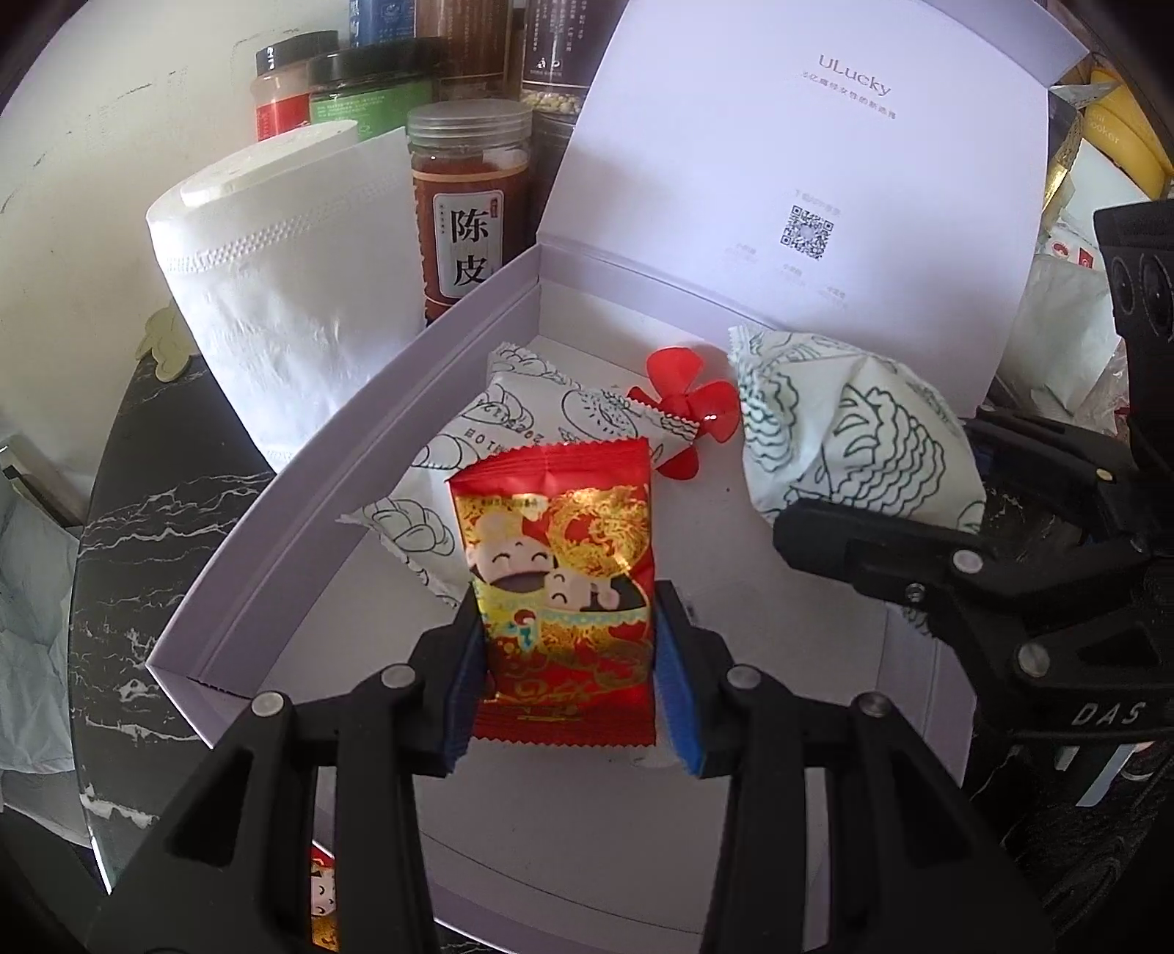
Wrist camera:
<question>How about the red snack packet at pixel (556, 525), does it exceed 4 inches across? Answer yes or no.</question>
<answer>no</answer>
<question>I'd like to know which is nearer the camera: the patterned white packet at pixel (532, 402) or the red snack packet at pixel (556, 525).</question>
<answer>red snack packet</answer>
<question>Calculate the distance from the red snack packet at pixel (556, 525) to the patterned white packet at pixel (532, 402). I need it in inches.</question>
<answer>2.1</answer>
